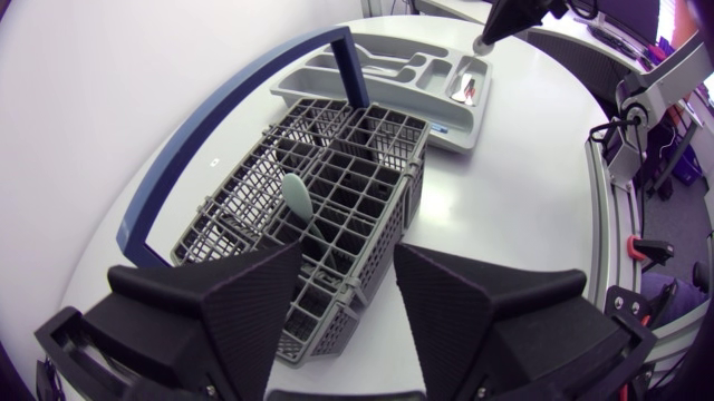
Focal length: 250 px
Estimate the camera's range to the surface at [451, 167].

About 32.3 centimetres

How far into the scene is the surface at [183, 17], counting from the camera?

About 44.8 centimetres

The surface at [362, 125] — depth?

About 22.6 centimetres

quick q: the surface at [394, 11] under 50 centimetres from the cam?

Nope

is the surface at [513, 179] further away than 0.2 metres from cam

Yep

